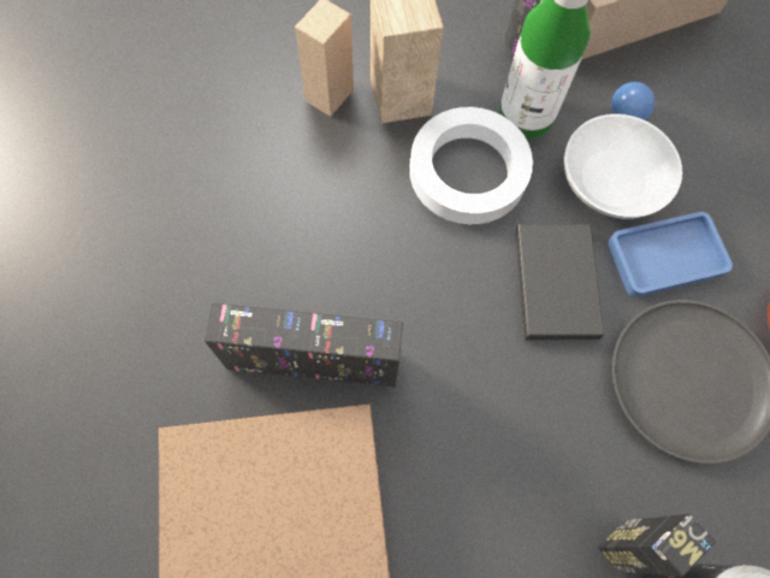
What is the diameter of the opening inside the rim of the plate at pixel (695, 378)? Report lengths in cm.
13.6
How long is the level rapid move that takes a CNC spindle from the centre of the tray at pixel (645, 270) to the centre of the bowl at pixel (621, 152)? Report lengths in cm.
9.0
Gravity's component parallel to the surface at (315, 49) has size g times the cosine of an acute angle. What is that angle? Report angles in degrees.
0
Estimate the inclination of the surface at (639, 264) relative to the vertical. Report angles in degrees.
90
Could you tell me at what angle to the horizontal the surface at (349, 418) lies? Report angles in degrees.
0
